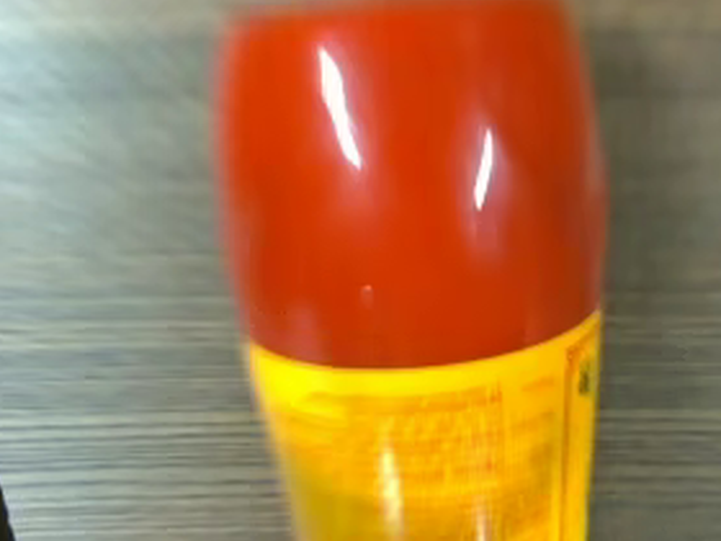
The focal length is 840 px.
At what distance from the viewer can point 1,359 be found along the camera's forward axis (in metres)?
0.181

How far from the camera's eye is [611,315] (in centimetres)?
17.0

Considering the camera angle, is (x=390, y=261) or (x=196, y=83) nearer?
(x=390, y=261)

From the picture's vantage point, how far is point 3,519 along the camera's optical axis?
101 mm

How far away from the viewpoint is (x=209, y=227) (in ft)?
0.567

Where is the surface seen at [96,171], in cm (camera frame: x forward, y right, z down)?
(17.2, -5.3, -2.0)

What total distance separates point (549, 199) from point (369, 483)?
0.153ft

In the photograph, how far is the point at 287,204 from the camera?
0.111m

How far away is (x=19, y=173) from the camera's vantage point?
174 millimetres

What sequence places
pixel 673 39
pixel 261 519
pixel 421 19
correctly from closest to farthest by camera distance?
pixel 421 19, pixel 673 39, pixel 261 519

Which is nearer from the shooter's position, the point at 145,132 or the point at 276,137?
the point at 276,137

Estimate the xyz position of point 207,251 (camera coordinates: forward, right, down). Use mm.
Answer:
(173, -31, -4)

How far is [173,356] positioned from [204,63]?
0.061m

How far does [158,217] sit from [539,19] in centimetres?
9.3

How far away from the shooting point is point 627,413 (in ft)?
0.570

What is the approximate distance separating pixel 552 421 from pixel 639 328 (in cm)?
6.0

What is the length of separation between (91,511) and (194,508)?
2.2 centimetres

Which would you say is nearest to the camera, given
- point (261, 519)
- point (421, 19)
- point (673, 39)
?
point (421, 19)

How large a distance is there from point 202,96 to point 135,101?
14 millimetres

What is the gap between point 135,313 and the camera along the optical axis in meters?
0.177

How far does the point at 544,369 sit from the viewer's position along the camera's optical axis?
0.379 ft

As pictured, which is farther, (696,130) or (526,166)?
(696,130)

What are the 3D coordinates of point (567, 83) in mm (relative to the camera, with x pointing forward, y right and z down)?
(115, 29, -26)
